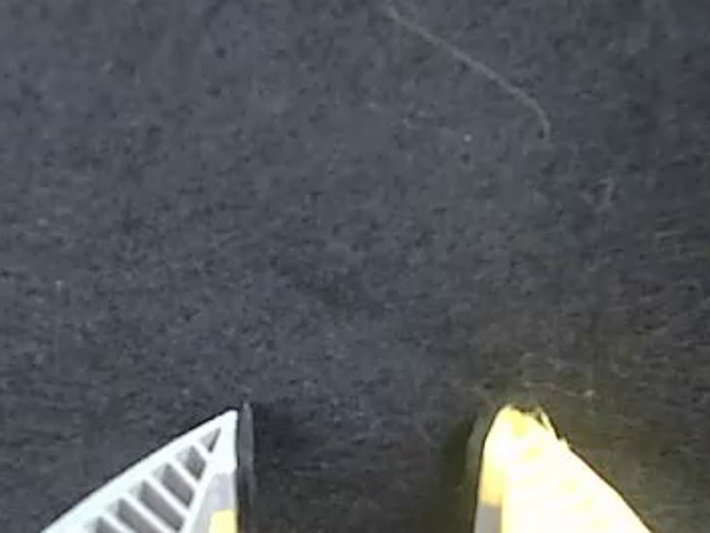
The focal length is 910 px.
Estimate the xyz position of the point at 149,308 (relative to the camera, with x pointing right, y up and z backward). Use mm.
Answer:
(-35, -7, -151)

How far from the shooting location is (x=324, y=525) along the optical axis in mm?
161

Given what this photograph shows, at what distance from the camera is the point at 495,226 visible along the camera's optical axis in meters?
0.143

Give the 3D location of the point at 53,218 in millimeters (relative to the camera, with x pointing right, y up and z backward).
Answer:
(-49, 8, -147)

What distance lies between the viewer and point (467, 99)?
0.452ft

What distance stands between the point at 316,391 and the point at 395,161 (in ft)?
0.136

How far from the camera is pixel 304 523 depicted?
16.1cm

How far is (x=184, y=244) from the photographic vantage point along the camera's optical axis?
0.148m

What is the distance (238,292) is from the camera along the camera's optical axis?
150 mm

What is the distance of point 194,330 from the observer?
0.499ft

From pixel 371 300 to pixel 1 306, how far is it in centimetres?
6.3

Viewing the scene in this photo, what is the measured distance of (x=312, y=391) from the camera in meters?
0.154

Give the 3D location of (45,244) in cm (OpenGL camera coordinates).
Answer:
(-5.1, 0.4, -14.9)

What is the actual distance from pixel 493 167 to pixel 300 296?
0.037 m

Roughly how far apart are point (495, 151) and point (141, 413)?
0.075 m

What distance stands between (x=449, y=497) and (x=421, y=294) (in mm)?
38

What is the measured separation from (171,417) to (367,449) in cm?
3.5

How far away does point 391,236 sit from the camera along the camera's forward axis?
0.145m
